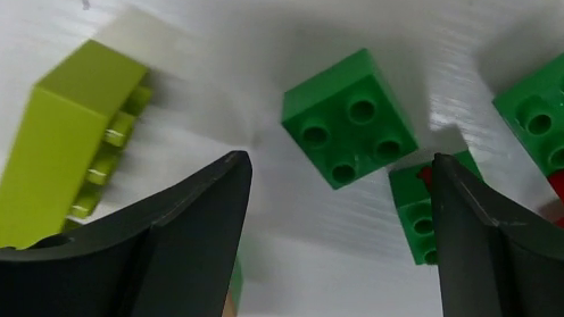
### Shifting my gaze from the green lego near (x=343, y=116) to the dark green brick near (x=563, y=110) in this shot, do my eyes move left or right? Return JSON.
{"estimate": "right"}

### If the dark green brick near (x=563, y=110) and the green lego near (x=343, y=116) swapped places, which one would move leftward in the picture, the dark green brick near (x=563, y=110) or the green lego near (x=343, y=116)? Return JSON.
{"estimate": "the dark green brick"}

